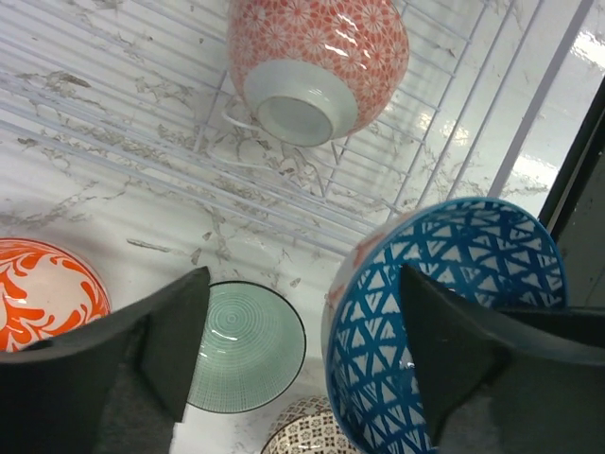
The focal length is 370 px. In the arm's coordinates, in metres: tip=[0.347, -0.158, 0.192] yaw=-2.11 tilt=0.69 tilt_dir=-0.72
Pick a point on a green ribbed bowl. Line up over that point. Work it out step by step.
Green ribbed bowl: at (252, 349)
Spot straight below the gripper: (277, 208)
Offset right in the image ≈ -0.026 m
Offset up in the image ≈ -0.125 m
Image right, in the arm's axes = (cos(yaw), sin(yaw)) = (cos(-2.11), sin(-2.11)) = (-0.513, -0.858)
Image up, in the arm's axes = (-sin(yaw), cos(yaw)) = (0.858, -0.513)
Move = offset right * image right + offset up * image up = -0.026 * (-0.513, -0.858) + (-0.125) * (0.858, -0.513) = (-0.094, 0.086) m
New position = tip + move = (0.347, -0.158) + (-0.094, 0.086) = (0.253, -0.072) m
Distance to move = sqrt((-0.094)^2 + 0.086^2) = 0.127 m
Lined up to begin with (within 0.02 m)? 0.127 >= 0.02, so no
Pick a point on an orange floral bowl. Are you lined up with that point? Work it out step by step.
Orange floral bowl: at (51, 292)
Spot straight below the gripper: (277, 208)
Offset right in the image ≈ -0.183 m
Offset up in the image ≈ -0.059 m
Image right, in the arm's axes = (cos(yaw), sin(yaw)) = (cos(-2.11), sin(-2.11)) = (-0.513, -0.858)
Image up, in the arm's axes = (-sin(yaw), cos(yaw)) = (0.858, -0.513)
Move = offset right * image right + offset up * image up = -0.183 * (-0.513, -0.858) + (-0.059) * (0.858, -0.513) = (0.043, 0.187) m
New position = tip + move = (0.347, -0.158) + (0.043, 0.187) = (0.390, 0.029) m
Distance to move = sqrt(0.043^2 + 0.187^2) = 0.192 m
Lined up (within 0.02 m)? 0.192 >= 0.02, so no
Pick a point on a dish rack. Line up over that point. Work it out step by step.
Dish rack: at (116, 84)
Spot straight below the gripper: (277, 208)
Offset right in the image ≈ -0.121 m
Offset up in the image ≈ 0.100 m
Image right, in the arm's axes = (cos(yaw), sin(yaw)) = (cos(-2.11), sin(-2.11)) = (-0.513, -0.858)
Image up, in the arm's axes = (-sin(yaw), cos(yaw)) = (0.858, -0.513)
Move = offset right * image right + offset up * image up = -0.121 * (-0.513, -0.858) + 0.100 * (0.858, -0.513) = (0.148, 0.053) m
New position = tip + move = (0.347, -0.158) + (0.148, 0.053) = (0.495, -0.105) m
Distance to move = sqrt(0.148^2 + 0.053^2) = 0.157 m
Lined up to begin with (within 0.02 m)? 0.157 >= 0.02, so no
